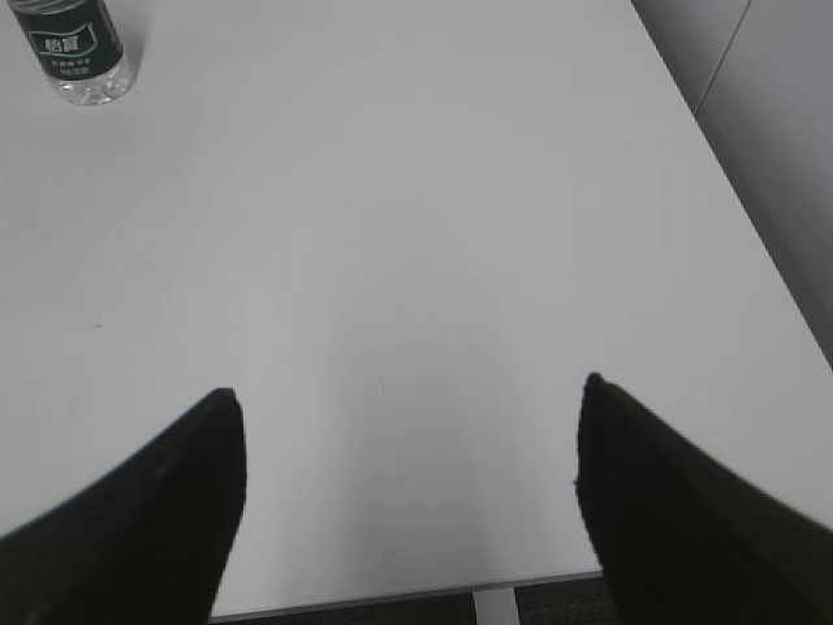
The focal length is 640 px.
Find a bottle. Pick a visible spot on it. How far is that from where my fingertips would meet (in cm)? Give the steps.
Where the fingertips would meet: at (413, 422), depth ≈ 12.1 cm
Bottle: at (70, 33), depth ≈ 44.4 cm
Ahead = object depth - fingertip depth = 44.4 - 12.1 = 32.3 cm
Right of the fingertips ≈ -23.9 cm
Down from the fingertips ≈ -20.2 cm
Total distance = sqrt(ahead^2 + right^2 + down^2) = sqrt(32.3^2 + (-23.9)^2 + (-20.2)^2) = 45.0 cm
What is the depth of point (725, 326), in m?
0.41
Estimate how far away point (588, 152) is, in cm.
49.3
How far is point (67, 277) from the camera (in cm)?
40.3
